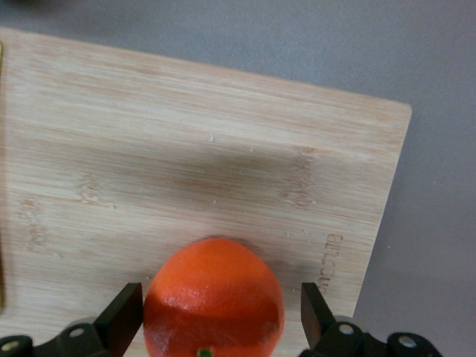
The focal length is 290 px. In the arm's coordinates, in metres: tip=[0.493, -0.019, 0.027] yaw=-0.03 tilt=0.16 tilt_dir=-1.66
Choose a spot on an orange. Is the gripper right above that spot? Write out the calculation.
Orange: pixel (213, 298)
Spot straight below the gripper: (222, 290)
Error right in the image ≈ -0.001 m
Error up in the image ≈ 0.016 m, after correcting for the viewing angle (in raw pixels, the point is below the landing spot)
Image right, in the arm's axes = (cos(yaw), sin(yaw)) = (cos(-0.03), sin(-0.03)) = (1.000, -0.030)
Image up, in the arm's axes = (-sin(yaw), cos(yaw)) = (0.030, 1.000)
Move = error right · image right + error up · image up = -0.001 · (1.000, -0.030) + 0.016 · (0.030, 1.000) = (-0.001, 0.016) m
Target = tip + move = (0.493, -0.019) + (-0.001, 0.016) = (0.492, -0.003) m
Length of the move = √((-0.001)² + 0.016²) = 0.016 m
Lined up (within 0.02 m)? 0.016 < 0.02, so yes
